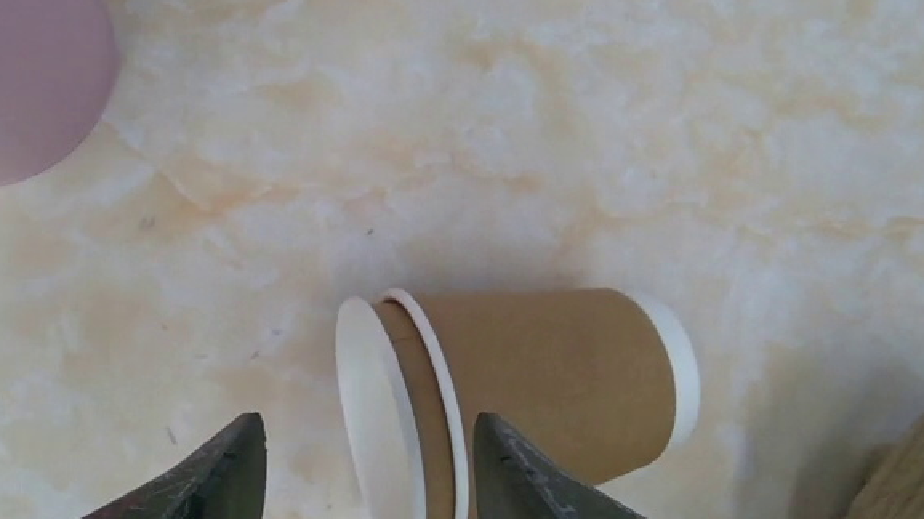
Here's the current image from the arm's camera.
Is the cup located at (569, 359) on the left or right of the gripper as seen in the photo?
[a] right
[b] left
a
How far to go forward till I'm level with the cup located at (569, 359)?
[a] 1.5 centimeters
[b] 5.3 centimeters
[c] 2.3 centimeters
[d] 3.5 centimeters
b
